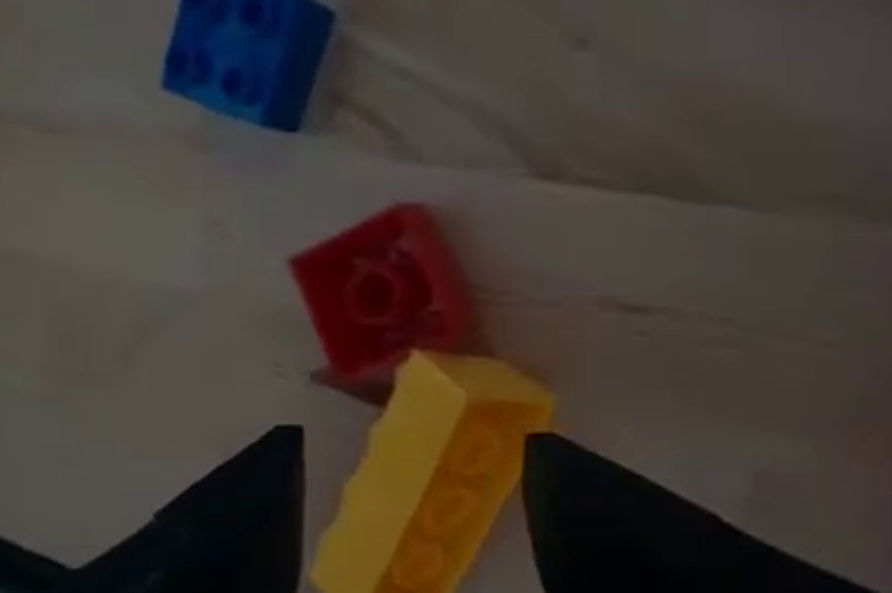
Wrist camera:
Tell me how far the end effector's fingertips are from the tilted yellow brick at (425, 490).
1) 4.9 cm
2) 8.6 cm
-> 1) 4.9 cm
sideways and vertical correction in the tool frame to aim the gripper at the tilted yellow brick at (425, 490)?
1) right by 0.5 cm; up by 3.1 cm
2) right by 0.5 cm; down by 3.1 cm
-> 2) right by 0.5 cm; down by 3.1 cm
